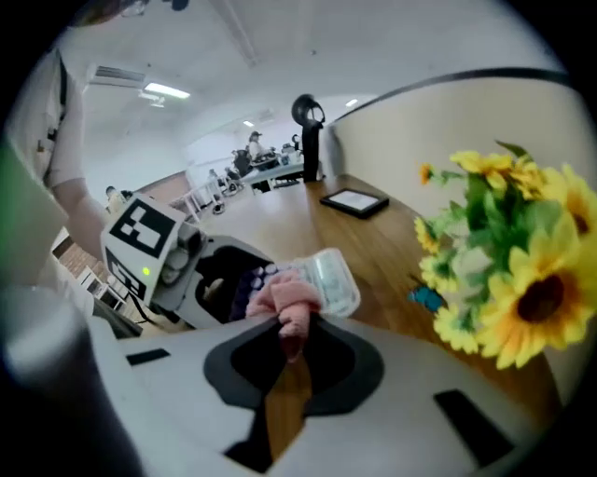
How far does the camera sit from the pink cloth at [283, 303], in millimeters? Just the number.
93

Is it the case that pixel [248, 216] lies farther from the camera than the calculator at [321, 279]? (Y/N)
Y.

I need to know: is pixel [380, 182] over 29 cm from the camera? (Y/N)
Y.

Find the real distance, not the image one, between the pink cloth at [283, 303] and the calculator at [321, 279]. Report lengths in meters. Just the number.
0.082

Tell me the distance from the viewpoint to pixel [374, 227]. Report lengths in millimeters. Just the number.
259

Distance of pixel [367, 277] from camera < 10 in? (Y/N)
Y.

